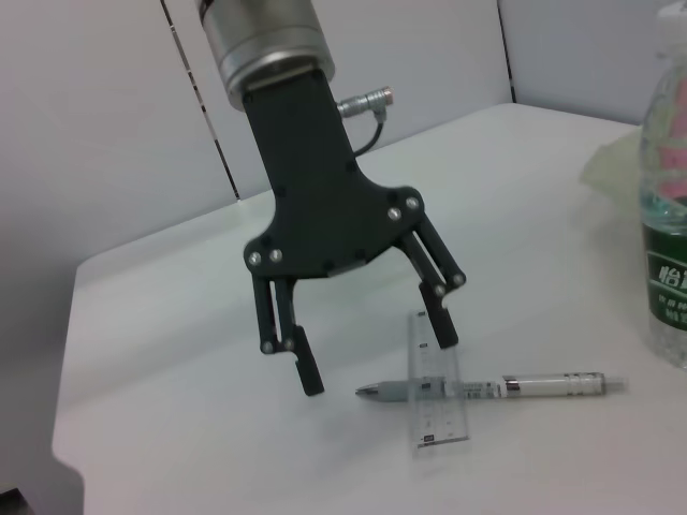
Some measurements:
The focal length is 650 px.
**Question:** What is the range offset of pixel [240, 295] behind the bottle at pixel [671, 269], in cm?
**Answer:** 26.3

**Question:** Along the viewing direction, how far away is the pen at pixel [505, 384], in cm?
**Answer:** 35.8

**Question:** Which is nearest the camera out of pixel [31, 132] and pixel [592, 256]?
**Answer:** pixel [592, 256]

**Question:** Calculate the distance from the pen at pixel [505, 384] to the bottle at pixel [671, 269]. In cm, please.
**Answer:** 10.4

**Question:** depth of pixel [583, 244]
In cm, please.
**Answer:** 49.3

**Question:** how far away is pixel [500, 172] from the camera in this shot
In cm, please.
**Answer:** 67.3

**Question:** How far is pixel [500, 172] to pixel [31, 132], in cm?
**Answer:** 51.2

**Question:** Quick one: depth of pixel [554, 349], in cm?
**Answer:** 38.9

